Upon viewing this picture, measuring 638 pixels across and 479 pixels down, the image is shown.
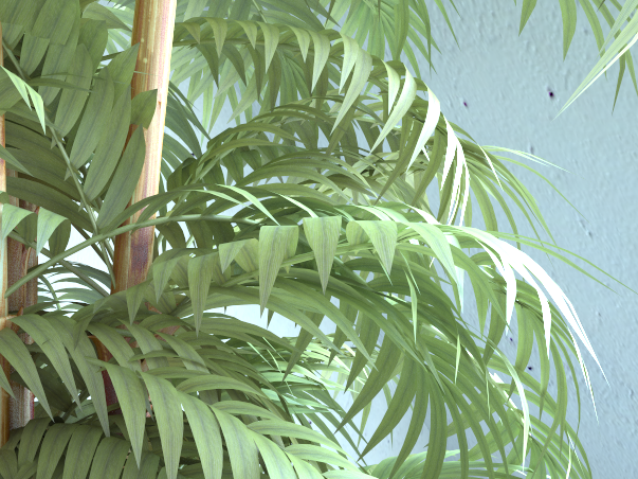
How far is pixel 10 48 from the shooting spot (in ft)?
1.60

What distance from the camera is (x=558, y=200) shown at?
155cm

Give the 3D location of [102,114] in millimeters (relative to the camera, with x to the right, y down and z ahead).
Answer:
(-121, -69, 517)

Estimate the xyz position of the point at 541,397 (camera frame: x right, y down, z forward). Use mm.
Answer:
(139, 99, 600)

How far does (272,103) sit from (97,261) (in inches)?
43.4

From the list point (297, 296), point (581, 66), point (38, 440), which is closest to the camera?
point (38, 440)

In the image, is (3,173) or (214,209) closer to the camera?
(3,173)

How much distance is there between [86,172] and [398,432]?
5.60 feet

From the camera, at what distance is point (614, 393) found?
1747 mm

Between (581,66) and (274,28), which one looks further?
(581,66)

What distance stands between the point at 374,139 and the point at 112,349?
1.21 feet

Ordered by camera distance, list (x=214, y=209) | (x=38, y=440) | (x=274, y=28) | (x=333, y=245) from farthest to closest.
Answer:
(x=274, y=28), (x=214, y=209), (x=38, y=440), (x=333, y=245)

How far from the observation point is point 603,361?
5.62 feet

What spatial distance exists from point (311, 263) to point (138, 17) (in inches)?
7.5

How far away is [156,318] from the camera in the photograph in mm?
518

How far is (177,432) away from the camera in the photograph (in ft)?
1.33

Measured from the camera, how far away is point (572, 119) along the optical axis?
1.43 m

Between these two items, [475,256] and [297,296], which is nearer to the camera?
[297,296]

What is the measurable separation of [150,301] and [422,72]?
3.70 ft

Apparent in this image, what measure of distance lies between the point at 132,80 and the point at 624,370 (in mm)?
1354

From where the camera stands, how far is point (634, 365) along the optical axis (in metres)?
1.67

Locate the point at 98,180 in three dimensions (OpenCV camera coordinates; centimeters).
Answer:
(-13, -3, 53)

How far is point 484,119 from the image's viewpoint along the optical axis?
1545mm
